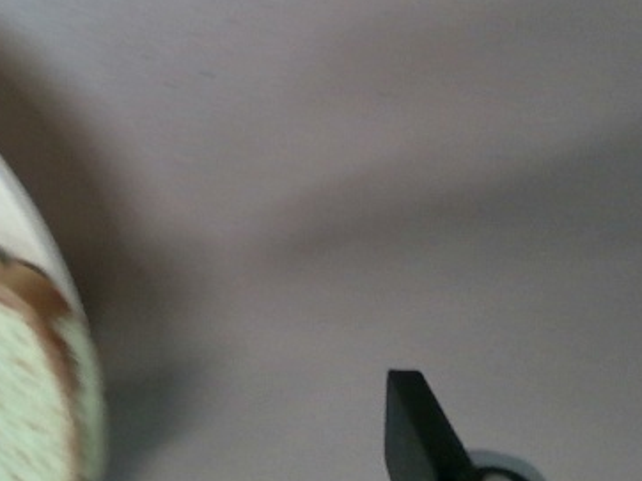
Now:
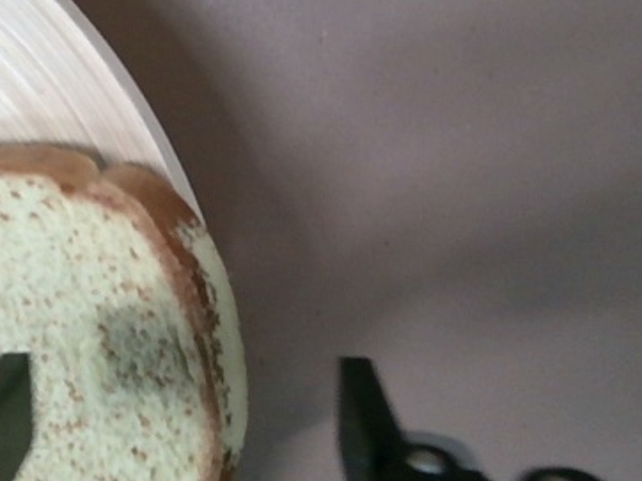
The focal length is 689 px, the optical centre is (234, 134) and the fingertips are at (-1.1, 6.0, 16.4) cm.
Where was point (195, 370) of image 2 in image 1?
[63, 424]
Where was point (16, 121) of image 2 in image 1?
out of view
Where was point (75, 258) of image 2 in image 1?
out of view
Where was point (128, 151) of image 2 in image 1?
[23, 252]
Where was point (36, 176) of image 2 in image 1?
out of view
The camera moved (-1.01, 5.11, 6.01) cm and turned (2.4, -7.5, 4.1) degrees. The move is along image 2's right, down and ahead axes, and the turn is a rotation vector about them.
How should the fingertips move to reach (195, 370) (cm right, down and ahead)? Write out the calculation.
Match in image 1: (63, 424)
Lens distortion: small
With the camera's turn undone = (63, 424) rotated by (-2.4, 7.5, -4.1) degrees = (176, 460)
Disparity in y = 460 - 370 = 90 px
Pixels from centre = 460 - 134 = 326 px
Depth = (focal length * move down - pixels from centre * move ahead) / disparity = (689 * 5.11 - 326 * 6.01) / 90 = (3520.79 - 1959.26) / 90 = 1561.53 / 90 = 17.4 cm
Right of the camera = (x - centre x) * depth / focal length = (195 - 234) * 17.4 / 689 = -1.0 cm
Down from the camera = (y - centre y) * depth / focal length = (370 - 134) * 17.4 / 689 = 6.0 cm
From the fingertips = (right, down, depth) - fingertips = (-1.0, 6.0, 17.4) - (-1.1, 6.0, 16.4) = (0.1, 0.0, 1.0) cm
Is that point where the fingertips would close? maybe
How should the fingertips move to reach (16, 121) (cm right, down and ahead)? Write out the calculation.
Match in image 1: out of view, so can't triangulate
Depth by eye ~ 19.9 cm
Right of the camera = (x - centre x) * depth / focal length = (16 - 234) * 19.9 / 689 = -6.3 cm
Down from the camera = (y - centre y) * depth / focal length = (121 - 134) * 19.9 / 689 = -0.4 cm
From the fingertips = (right, down, depth) - fingertips = (-6.3, -0.4, 19.9) - (-1.1, 6.0, 16.4) = (-5.2, -6.4, 3.5) cm
Is that point where the fingertips would close? no
